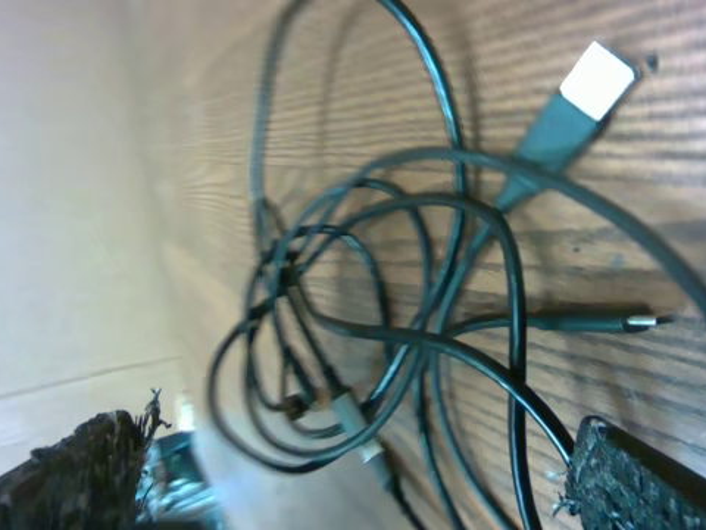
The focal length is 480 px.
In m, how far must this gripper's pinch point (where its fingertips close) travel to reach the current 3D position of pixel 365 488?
0.208

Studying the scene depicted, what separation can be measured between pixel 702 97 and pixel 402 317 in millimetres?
141

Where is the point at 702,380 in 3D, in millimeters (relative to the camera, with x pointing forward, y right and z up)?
(109, 82, -27)

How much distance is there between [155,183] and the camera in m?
0.793

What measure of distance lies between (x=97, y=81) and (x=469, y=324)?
2.595 ft

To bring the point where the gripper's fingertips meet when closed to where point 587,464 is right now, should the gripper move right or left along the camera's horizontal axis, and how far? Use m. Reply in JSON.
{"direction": "right", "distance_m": 0.041}

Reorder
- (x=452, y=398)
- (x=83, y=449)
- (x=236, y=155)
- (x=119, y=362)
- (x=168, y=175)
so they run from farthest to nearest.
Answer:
1. (x=119, y=362)
2. (x=168, y=175)
3. (x=236, y=155)
4. (x=452, y=398)
5. (x=83, y=449)

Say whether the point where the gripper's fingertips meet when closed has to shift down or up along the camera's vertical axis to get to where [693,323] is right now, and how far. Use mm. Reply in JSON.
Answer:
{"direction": "up", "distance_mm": 21}

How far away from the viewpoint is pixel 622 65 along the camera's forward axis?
0.109 m

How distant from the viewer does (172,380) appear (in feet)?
2.907

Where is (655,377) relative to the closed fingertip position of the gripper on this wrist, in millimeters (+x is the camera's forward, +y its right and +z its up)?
(24, 74, 6)

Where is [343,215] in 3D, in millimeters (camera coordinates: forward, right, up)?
(246, -5, 25)

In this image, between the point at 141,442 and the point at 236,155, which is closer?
the point at 141,442

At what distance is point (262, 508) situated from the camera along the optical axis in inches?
20.64

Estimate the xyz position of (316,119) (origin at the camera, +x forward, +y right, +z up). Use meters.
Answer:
(0.255, -0.019, 0.077)

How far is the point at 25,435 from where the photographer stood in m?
0.776

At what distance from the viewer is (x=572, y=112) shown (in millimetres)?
121

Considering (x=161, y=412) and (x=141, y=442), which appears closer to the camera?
(x=141, y=442)

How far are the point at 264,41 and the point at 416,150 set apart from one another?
171 millimetres

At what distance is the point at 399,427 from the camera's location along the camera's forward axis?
234mm

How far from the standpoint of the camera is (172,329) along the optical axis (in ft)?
2.858

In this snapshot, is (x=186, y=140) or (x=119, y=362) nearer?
(x=186, y=140)

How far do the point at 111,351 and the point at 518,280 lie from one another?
2.748 feet

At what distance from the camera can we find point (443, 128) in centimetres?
17.1

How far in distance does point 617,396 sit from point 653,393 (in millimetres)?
11

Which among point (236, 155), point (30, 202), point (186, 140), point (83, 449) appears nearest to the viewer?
point (83, 449)
